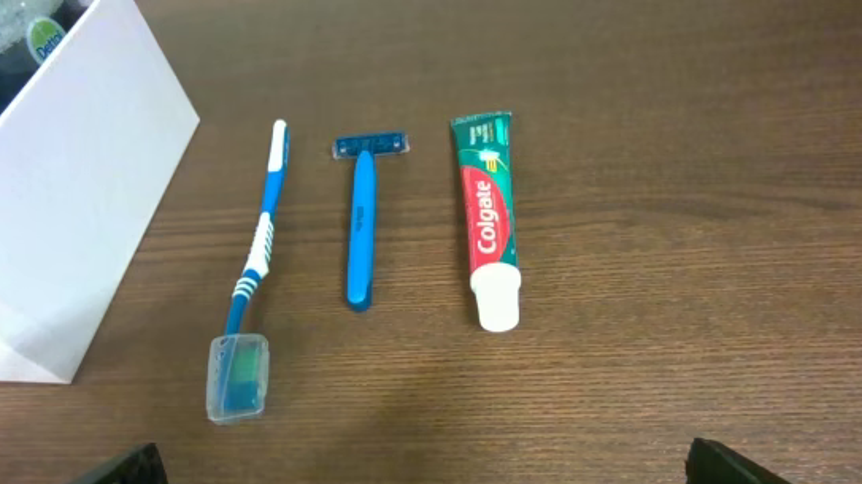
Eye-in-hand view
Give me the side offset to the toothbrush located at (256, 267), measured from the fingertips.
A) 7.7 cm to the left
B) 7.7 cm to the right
A
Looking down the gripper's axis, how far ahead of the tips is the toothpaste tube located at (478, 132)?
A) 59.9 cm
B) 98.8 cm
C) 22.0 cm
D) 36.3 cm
C
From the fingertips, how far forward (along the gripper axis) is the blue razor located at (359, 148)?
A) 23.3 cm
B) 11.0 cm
A
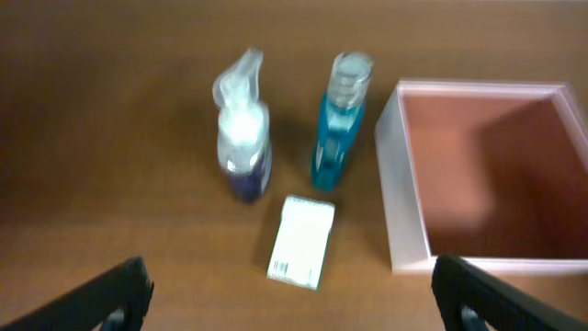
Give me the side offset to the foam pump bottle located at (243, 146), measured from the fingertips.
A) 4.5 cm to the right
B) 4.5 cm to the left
B
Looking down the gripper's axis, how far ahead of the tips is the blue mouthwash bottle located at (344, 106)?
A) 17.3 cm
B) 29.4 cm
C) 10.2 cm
A
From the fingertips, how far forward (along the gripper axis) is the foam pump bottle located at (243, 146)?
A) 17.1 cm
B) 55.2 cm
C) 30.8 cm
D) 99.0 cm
A
